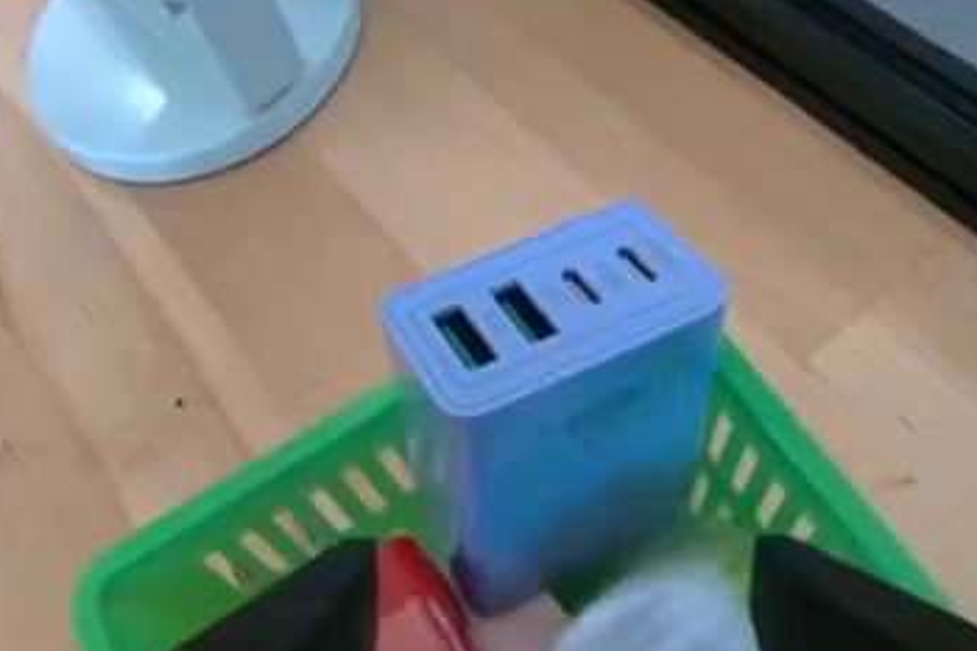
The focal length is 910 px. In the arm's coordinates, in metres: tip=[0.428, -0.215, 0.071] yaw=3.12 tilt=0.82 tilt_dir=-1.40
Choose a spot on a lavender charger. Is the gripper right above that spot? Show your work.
Lavender charger: pixel (559, 384)
Spot straight below the gripper: (601, 635)
Error right in the picture ≈ -0.002 m
Error up in the picture ≈ 0.027 m
Picture right, in the arm's axes = (cos(yaw), sin(yaw)) = (cos(3.12), sin(3.12)) = (-1.000, 0.022)
Picture up, in the arm's axes = (-sin(yaw), cos(yaw)) = (-0.022, -1.000)
Move = error right × picture right + error up × picture up = -0.002 × (-1.000, 0.022) + 0.027 × (-0.022, -1.000) = (0.001, -0.027) m
New position = tip + move = (0.428, -0.215) + (0.001, -0.027) = (0.429, -0.242) m
Length of the move = √(0.001² + (-0.027)²) = 0.027 m
Lined up (within 0.02 m)? 0.027 ≥ 0.02, so no
